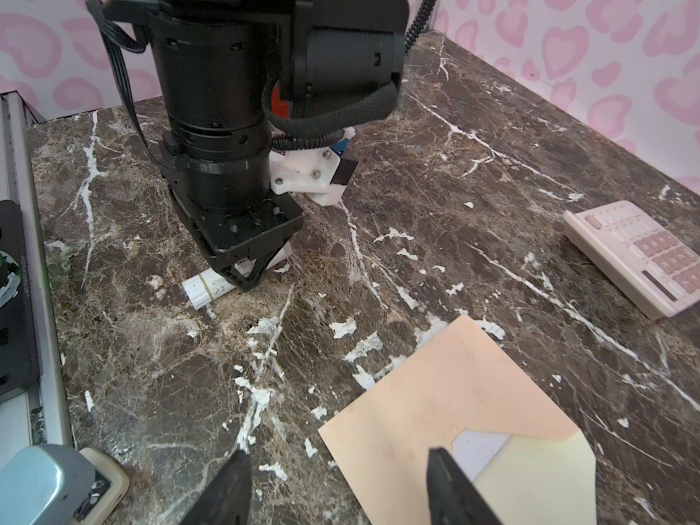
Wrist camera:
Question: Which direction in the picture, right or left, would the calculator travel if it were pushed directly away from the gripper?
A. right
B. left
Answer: A

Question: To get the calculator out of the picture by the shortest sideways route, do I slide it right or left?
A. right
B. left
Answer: A

